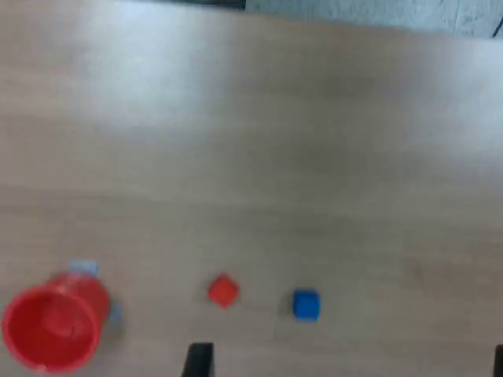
Question: Do you know how wide the blue cube seen at (306,298) is? Reply in plain English.
Answer: Roughly 29 mm.

Question: Can you tell how far the blue cube seen at (306,298) is from the camera? Reply in plain English.
Answer: I'd say 535 mm.

